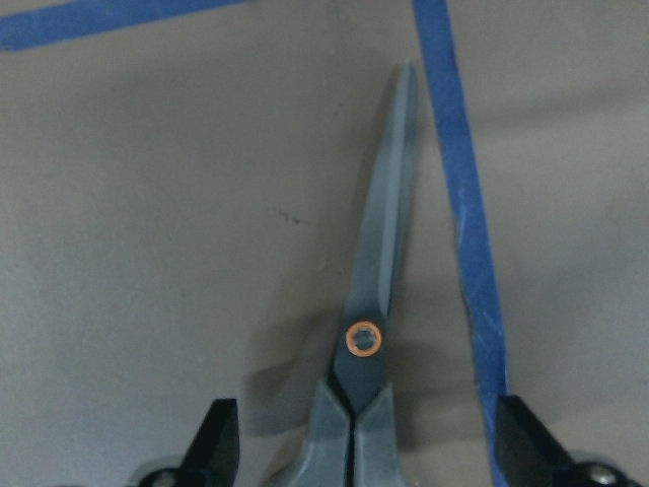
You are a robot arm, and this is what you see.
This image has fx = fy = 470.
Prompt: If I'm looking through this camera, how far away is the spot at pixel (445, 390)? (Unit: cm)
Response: The estimated depth of the spot at pixel (445, 390) from the camera is 15 cm.

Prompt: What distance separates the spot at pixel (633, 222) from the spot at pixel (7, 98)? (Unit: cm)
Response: The segment joining the spot at pixel (633, 222) and the spot at pixel (7, 98) has a length of 20 cm.

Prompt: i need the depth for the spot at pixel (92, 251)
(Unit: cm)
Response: In camera coordinates, the spot at pixel (92, 251) has a depth of 15 cm.

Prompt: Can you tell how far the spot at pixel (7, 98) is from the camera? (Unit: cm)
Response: The camera is separated from the spot at pixel (7, 98) by 14 cm.

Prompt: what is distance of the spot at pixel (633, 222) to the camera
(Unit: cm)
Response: The spot at pixel (633, 222) has a depth from the camera of 15 cm.

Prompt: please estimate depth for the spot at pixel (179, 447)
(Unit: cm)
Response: The distance from the camera to the spot at pixel (179, 447) comes out to 15 cm.

